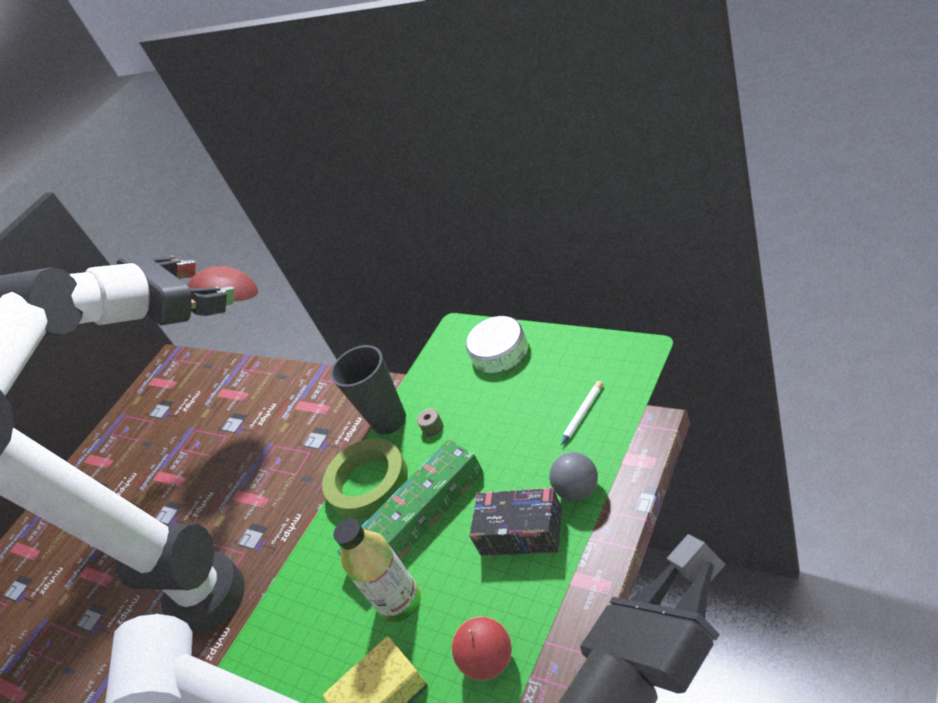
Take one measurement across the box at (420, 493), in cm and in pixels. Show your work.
Actual size: about 5.9 cm
Opposite edges: (407, 480), (442, 514)
Apparent size = sqrt((442 - 407)^2 + (514 - 480)^2) = 49 px
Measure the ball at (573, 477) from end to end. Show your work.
Actual size: about 5.5 cm
Opposite edges: (555, 459), (590, 493)
Apparent size = sqrt((590 - 555)^2 + (493 - 459)^2) = 49 px
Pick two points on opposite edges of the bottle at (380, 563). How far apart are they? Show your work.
Actual size: about 5.2 cm
Opposite edges: (355, 583), (395, 553)
Apparent size = sqrt((395 - 355)^2 + (583 - 553)^2) = 50 px
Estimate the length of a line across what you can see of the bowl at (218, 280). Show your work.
Actual size: about 8.1 cm
Opposite edges: (197, 274), (258, 291)
Apparent size = sqrt((258 - 197)^2 + (291 - 274)^2) = 63 px
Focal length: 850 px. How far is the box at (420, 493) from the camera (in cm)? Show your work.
Distance from the camera = focal length * actual size / apparent size = 850 * 5.9 / 49 = 102.3 cm
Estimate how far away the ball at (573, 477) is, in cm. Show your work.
Distance from the camera = focal length * actual size / apparent size = 850 * 5.5 / 49 = 95.4 cm
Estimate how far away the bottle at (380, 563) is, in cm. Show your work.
Distance from the camera = focal length * actual size / apparent size = 850 * 5.2 / 50 = 88.4 cm
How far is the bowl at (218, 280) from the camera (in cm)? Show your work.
Distance from the camera = focal length * actual size / apparent size = 850 * 8.1 / 63 = 109.3 cm
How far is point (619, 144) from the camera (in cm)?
118.4
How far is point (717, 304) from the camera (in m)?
1.330
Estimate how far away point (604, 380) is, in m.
1.115
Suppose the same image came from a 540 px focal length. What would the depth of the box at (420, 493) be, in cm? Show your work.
Distance from the camera = focal length * actual size / apparent size = 540 * 5.9 / 49 = 65.0 cm
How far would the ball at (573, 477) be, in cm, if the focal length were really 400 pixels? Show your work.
Distance from the camera = focal length * actual size / apparent size = 400 * 5.5 / 49 = 44.9 cm
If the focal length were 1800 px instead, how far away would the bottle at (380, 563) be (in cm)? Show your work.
Distance from the camera = focal length * actual size / apparent size = 1800 * 5.2 / 50 = 187.2 cm
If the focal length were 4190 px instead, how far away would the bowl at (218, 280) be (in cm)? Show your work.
Distance from the camera = focal length * actual size / apparent size = 4190 * 8.1 / 63 = 538.7 cm
